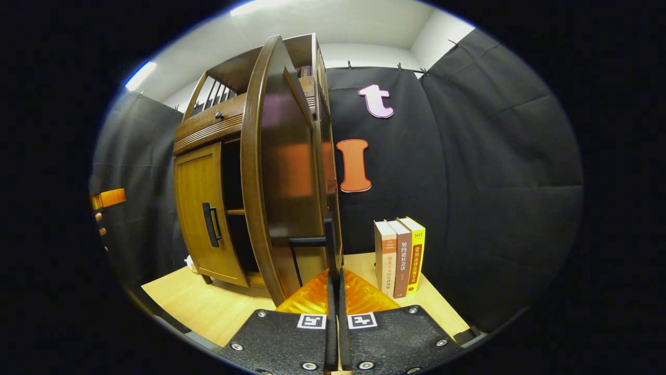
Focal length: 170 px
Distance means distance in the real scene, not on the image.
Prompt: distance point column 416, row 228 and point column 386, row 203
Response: Approximately 49.2 cm

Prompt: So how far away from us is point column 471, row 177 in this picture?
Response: Approximately 69.6 cm

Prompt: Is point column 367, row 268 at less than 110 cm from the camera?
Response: Yes

